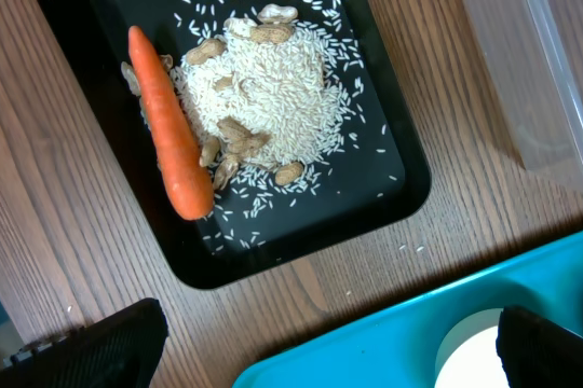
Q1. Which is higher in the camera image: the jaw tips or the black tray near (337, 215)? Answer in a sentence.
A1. The black tray near (337, 215) is higher in the camera image.

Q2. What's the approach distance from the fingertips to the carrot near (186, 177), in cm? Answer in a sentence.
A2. Ignoring sideways offset, the carrot is ahead of the fingertips along the approach axis by 14.9cm.

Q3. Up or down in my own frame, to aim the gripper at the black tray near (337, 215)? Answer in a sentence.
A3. To aim directly at the black tray near (337, 215), the end effector must shift, in its own frame, down.

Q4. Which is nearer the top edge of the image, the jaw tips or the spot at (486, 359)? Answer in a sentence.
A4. The jaw tips are nearer the top of the image than the spot at (486, 359).

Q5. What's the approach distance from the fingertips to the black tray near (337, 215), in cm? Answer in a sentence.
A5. Ignoring sideways offset, the black tray is ahead of the fingertips along the approach axis by 16.3cm.

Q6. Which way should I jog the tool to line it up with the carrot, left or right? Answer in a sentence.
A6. For alignment with the carrot, the direction of travel is left.

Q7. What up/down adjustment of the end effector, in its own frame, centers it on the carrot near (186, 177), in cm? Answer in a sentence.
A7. In the tool frame, the vertical correction needed to align with the carrot near (186, 177) is 2.2cm down.

